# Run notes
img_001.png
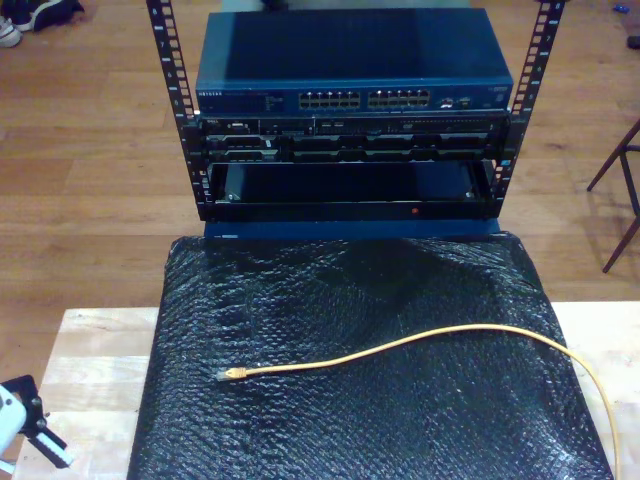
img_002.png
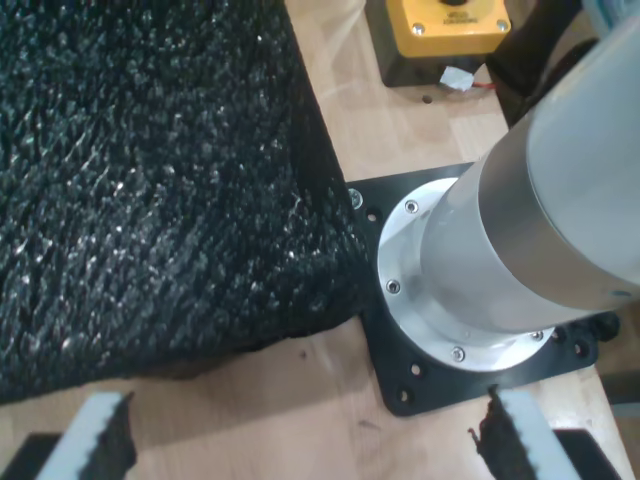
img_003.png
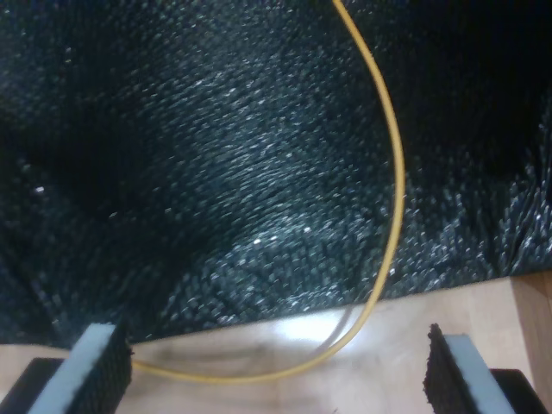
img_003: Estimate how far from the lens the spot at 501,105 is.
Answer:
439mm
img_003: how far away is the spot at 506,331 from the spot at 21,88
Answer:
455mm
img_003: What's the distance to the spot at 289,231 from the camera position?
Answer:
420mm
